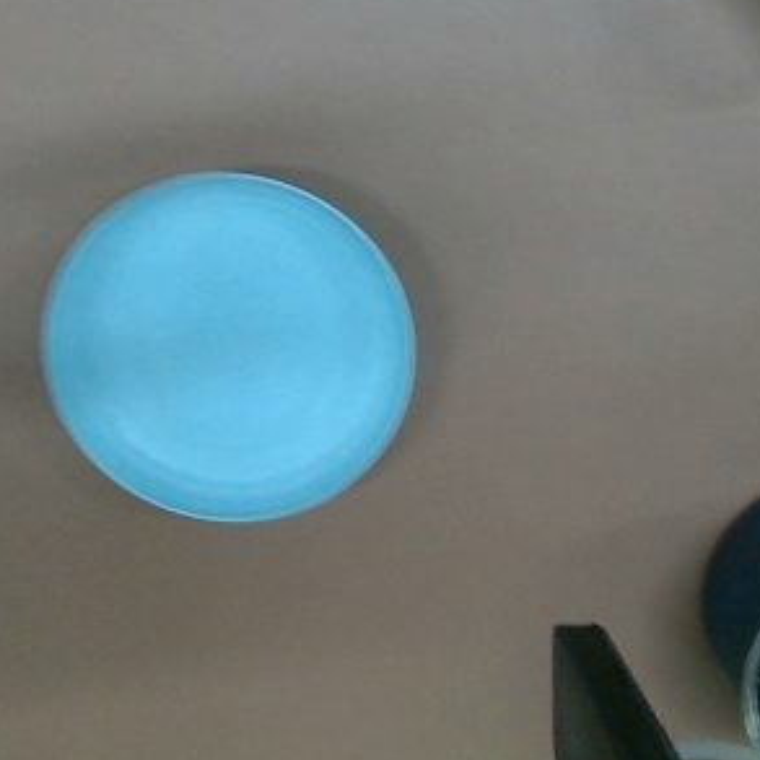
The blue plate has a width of 0.207 m.
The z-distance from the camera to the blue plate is 0.565 m.
